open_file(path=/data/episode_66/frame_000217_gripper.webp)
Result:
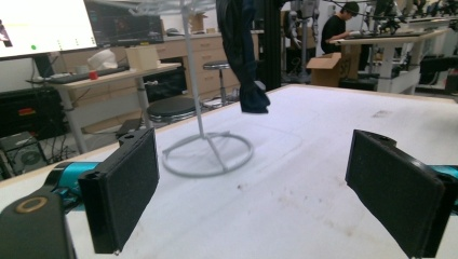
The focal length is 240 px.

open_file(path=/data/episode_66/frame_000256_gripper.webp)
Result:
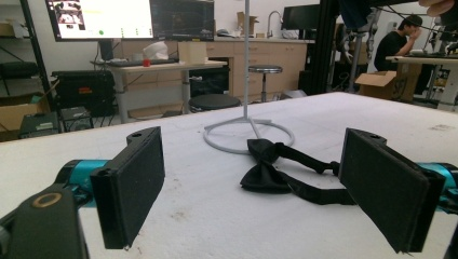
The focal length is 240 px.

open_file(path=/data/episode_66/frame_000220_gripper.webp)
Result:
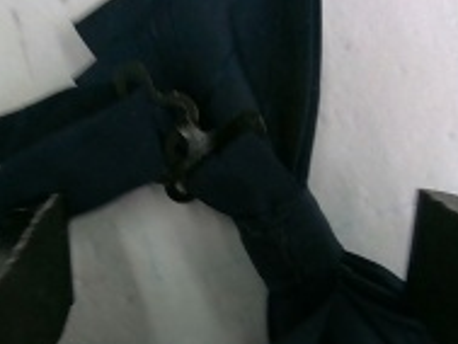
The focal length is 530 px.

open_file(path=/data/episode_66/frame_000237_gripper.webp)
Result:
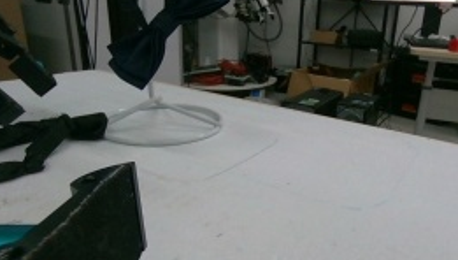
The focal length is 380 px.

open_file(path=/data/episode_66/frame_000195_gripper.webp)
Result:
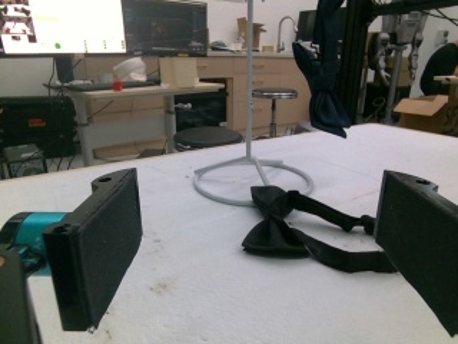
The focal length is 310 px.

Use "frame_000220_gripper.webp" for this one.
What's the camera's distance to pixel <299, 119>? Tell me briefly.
Estimated at 0.4ft.
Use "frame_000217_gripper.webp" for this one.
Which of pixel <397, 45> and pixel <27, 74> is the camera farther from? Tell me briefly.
Probably pixel <27, 74>.
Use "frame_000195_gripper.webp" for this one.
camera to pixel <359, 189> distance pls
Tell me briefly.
I'd say 1.1ft.
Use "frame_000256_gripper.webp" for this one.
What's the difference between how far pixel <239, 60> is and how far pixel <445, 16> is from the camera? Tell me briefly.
Roughly 8.6ft.
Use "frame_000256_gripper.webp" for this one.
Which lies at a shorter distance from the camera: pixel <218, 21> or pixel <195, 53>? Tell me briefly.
That would be pixel <195, 53>.
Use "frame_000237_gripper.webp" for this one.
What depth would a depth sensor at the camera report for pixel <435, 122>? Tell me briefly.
Looks like 8.7ft.
